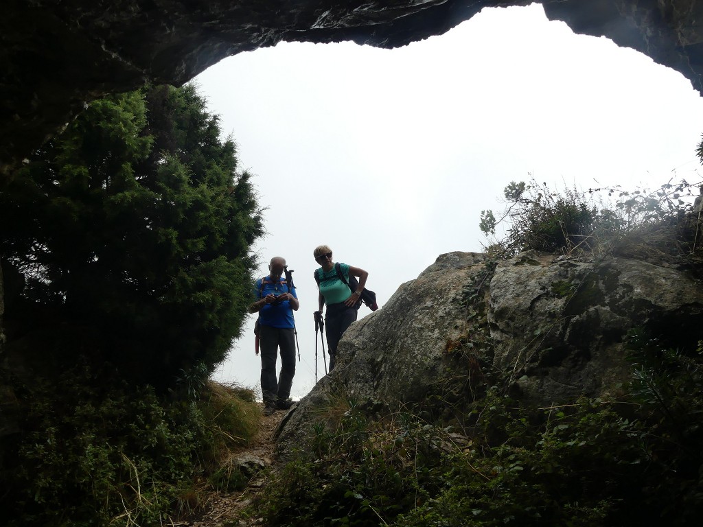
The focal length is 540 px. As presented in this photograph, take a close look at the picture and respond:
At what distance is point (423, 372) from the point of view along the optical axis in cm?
618

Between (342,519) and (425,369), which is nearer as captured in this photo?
(342,519)

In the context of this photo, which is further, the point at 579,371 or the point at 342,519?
the point at 579,371

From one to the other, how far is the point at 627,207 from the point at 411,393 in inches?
124

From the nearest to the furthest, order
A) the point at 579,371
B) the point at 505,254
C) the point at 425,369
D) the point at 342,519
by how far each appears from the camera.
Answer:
the point at 342,519, the point at 579,371, the point at 425,369, the point at 505,254

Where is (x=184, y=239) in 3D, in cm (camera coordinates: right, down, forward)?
(-228, -32, 740)

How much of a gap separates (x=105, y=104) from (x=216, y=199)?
1993mm

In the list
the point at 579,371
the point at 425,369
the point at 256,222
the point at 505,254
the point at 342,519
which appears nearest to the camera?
the point at 342,519

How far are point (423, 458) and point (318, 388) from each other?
322cm

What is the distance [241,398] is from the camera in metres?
9.06

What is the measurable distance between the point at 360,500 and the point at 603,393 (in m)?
2.15

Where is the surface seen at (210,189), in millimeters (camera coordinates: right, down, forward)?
(-2177, -1149, 8352)

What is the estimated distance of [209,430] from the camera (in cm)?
713

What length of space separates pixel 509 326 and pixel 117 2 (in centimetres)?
457

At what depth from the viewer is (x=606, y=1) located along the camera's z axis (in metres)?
4.92

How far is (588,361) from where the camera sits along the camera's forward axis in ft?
15.7

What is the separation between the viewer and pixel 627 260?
5.29 m

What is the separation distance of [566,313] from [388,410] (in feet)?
7.50

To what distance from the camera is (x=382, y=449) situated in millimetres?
4832

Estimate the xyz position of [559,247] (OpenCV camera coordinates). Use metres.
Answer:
(2.68, -0.21, 6.96)

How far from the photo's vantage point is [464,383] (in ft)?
18.7

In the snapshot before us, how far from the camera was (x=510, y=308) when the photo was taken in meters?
5.85
